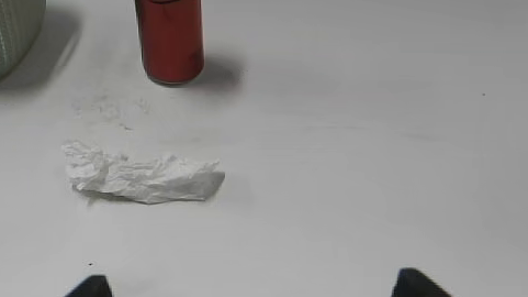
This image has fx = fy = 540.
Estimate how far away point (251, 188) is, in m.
0.408
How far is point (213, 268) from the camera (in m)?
0.360
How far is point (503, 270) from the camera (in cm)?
36.7
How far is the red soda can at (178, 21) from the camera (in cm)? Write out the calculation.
Real size ≈ 5.1 cm
Opposite edges: (139, 23), (201, 20)
Size in pixels = √((201 - 139)² + (23 - 20)²) = 62 px
Distance from the camera = focal length × real size / size in pixels = 540 × 5.1 / 62 = 44.4 cm
